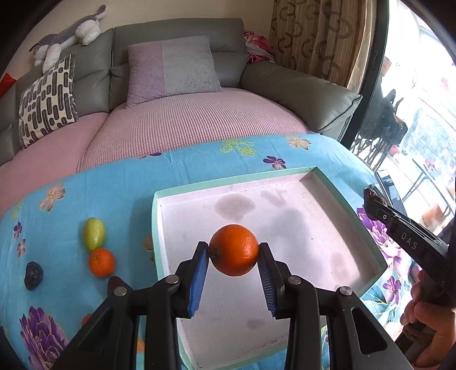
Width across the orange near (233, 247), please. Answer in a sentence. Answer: The real-world width of the orange near (233, 247) is close to 1.2 inches.
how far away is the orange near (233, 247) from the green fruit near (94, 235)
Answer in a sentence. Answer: Measured point to point, the green fruit near (94, 235) and the orange near (233, 247) are 7.8 inches apart.
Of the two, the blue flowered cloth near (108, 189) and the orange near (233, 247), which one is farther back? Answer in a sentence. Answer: Comparing the orange near (233, 247) and the blue flowered cloth near (108, 189), the more distant object is the blue flowered cloth.
